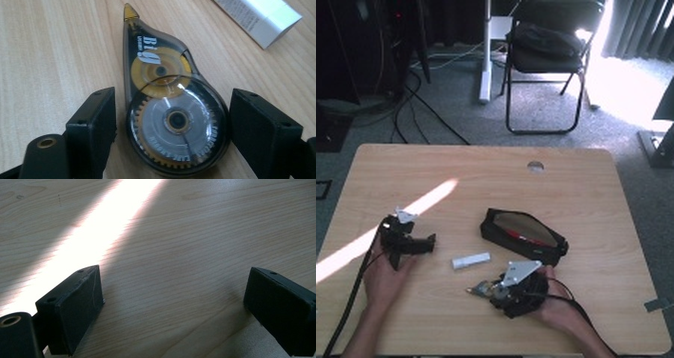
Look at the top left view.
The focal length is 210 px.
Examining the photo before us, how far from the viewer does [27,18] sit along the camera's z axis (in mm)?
133

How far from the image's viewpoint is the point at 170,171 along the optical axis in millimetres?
88

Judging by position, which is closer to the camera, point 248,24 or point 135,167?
point 135,167

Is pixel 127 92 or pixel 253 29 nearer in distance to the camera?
pixel 127 92

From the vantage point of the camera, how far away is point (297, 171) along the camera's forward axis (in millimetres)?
66

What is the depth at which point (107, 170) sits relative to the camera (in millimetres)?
97

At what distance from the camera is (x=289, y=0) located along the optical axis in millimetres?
155

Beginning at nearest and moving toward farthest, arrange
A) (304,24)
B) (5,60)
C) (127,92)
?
1. (127,92)
2. (5,60)
3. (304,24)

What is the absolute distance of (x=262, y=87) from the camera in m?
0.122

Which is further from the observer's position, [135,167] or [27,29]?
[27,29]

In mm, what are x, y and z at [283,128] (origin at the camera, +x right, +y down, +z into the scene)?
(38, 12, 63)

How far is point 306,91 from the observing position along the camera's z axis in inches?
4.81

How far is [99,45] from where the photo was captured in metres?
0.127

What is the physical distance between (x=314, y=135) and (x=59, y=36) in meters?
0.157

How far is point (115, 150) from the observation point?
101mm

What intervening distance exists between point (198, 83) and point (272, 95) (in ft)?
0.196

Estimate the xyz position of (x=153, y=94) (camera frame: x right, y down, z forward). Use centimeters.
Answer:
(-0.2, 0.2, 8.3)

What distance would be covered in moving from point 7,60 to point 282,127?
0.465 ft

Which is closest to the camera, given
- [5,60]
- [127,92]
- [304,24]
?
[127,92]

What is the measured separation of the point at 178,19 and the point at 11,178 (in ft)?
0.403

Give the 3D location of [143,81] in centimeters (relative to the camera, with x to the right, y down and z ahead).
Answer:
(-0.6, -0.3, 8.7)

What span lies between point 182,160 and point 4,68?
11.2 cm

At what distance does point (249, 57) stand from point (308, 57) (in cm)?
3.8
